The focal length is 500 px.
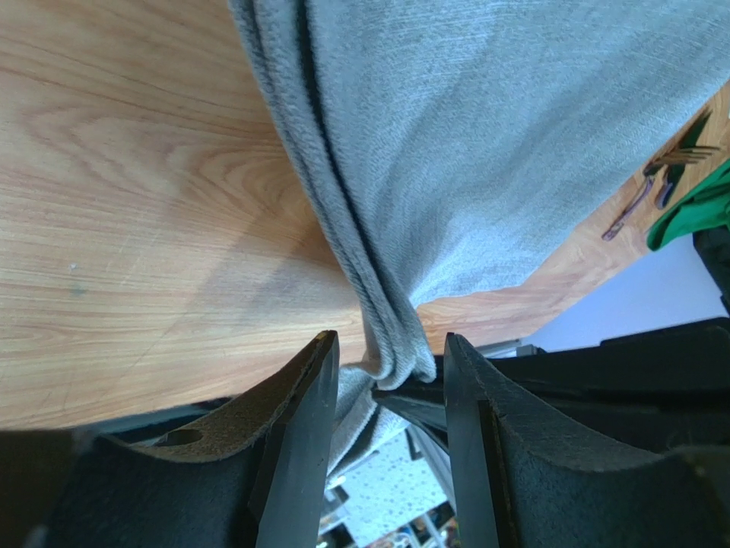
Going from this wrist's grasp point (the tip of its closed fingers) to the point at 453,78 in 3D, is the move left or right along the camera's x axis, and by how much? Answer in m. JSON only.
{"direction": "right", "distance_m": 0.020}

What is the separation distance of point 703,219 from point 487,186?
0.518 meters

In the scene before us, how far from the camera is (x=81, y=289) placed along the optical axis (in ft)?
0.527

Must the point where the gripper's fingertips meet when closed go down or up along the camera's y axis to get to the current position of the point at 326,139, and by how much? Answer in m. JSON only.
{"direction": "up", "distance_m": 0.056}

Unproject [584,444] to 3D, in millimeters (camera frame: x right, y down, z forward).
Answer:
(31, 24, 67)

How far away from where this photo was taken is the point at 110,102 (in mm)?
112

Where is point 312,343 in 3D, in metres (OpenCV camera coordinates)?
(-0.014, 0.018, 0.130)

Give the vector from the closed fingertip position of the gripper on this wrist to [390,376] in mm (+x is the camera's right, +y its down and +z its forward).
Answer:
(1, 15, 20)

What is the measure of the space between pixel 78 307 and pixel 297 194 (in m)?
0.081

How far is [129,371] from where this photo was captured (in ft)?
0.734

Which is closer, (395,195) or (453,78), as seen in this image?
(453,78)

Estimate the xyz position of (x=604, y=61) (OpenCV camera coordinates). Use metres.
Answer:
(0.093, -0.082, 0.185)

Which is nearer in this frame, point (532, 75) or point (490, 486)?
point (490, 486)

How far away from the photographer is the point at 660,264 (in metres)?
0.778

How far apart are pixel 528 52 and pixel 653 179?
0.298m

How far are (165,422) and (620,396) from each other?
9.86 inches

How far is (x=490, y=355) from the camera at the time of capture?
815 millimetres

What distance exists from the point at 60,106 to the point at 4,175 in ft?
0.073

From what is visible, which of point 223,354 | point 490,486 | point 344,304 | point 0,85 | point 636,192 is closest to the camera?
point 490,486

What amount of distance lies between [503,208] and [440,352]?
1.068 ft

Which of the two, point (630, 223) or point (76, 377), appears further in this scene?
point (630, 223)

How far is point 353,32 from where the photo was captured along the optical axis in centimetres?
11.8

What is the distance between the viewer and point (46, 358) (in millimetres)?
183

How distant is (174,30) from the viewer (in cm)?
10.5

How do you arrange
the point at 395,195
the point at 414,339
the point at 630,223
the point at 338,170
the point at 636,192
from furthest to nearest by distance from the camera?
the point at 630,223 → the point at 636,192 → the point at 395,195 → the point at 414,339 → the point at 338,170

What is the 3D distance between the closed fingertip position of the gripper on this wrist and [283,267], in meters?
0.082

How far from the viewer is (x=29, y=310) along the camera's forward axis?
0.157 metres
